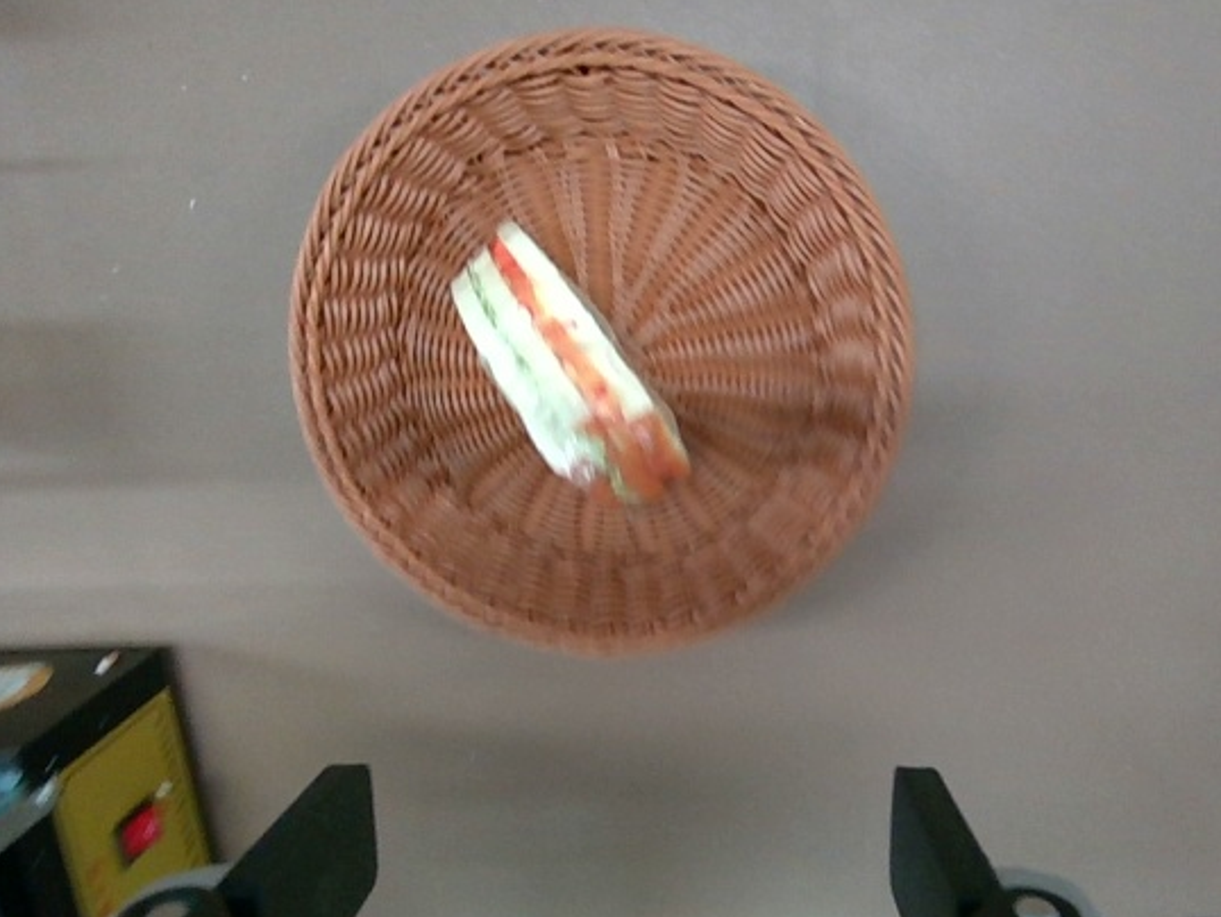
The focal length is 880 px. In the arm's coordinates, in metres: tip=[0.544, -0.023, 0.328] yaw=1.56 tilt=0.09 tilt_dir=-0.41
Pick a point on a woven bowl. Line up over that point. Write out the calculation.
Woven bowl: at (686, 191)
Going straight down, the gripper lands at: (699, 450)
Gap right in the image ≈ -0.005 m
Gap up in the image ≈ 0.130 m
Image right, in the arm's axes = (cos(yaw), sin(yaw)) = (cos(1.56), sin(1.56)) = (0.011, 1.000)
Image up, in the arm's axes = (-sin(yaw), cos(yaw)) = (-1.000, 0.011)
Move = gap right × image right + gap up × image up = -0.005 × (0.011, 1.000) + 0.130 × (-1.000, 0.011) = (-0.130, -0.004) m
New position = tip + move = (0.544, -0.023) + (-0.130, -0.004) = (0.414, -0.027) m
Distance to move = √((-0.130)² + (-0.004)²) = 0.130 m
Lined up already (within 0.02 m)? 0.130 ≥ 0.02, so no
